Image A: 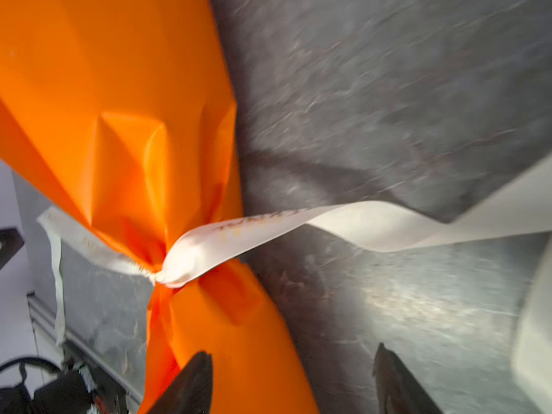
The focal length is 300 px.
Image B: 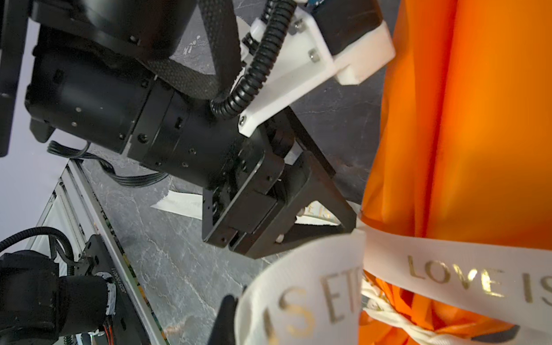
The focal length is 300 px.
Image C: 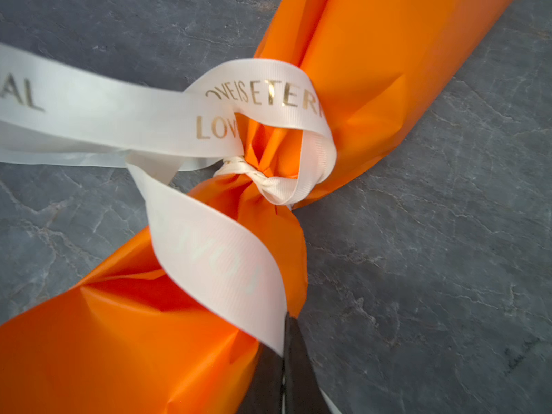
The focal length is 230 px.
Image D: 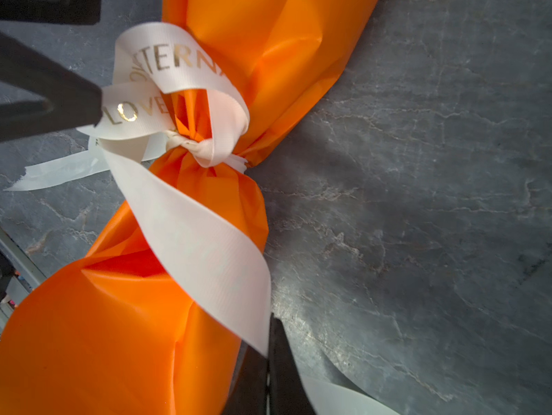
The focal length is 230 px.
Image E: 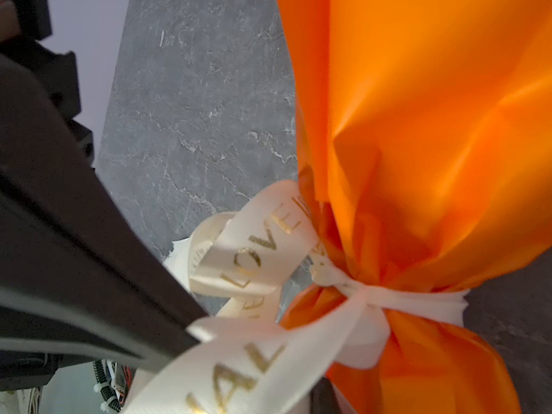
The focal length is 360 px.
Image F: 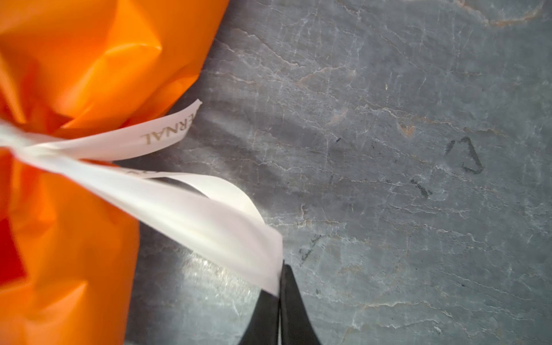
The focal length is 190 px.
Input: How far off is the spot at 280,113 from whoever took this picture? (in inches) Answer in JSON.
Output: {"estimate_in": 7.6}
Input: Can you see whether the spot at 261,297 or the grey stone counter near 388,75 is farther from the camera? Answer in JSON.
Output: {"estimate": "grey stone counter near 388,75"}
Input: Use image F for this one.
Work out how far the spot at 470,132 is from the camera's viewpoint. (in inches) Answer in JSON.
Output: {"estimate_in": 8.5}
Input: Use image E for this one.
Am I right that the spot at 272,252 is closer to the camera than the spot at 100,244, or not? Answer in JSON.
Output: {"estimate": false}
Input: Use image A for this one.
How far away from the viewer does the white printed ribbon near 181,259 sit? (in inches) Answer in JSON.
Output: {"estimate_in": 6.5}
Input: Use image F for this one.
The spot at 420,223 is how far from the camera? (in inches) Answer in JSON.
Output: {"estimate_in": 8.2}
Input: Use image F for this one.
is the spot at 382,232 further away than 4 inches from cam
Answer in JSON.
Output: {"estimate": true}
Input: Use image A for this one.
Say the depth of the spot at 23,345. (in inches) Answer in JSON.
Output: {"estimate_in": 27.2}
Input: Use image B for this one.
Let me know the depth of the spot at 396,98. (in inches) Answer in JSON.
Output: {"estimate_in": 6.8}
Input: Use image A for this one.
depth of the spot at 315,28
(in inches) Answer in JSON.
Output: {"estimate_in": 6.1}
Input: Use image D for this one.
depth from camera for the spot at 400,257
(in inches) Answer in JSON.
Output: {"estimate_in": 6.3}
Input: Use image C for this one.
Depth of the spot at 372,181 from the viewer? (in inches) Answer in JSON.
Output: {"estimate_in": 7.4}
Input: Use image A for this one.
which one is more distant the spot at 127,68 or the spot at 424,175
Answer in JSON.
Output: {"estimate": "spot at 127,68"}
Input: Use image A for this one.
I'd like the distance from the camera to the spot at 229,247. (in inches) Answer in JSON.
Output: {"estimate_in": 6.4}
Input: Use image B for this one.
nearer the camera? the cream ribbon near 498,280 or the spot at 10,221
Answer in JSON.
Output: {"estimate": "cream ribbon near 498,280"}
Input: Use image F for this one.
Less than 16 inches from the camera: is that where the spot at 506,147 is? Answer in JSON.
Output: {"estimate": true}
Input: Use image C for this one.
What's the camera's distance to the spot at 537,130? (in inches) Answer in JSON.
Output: {"estimate_in": 7.6}
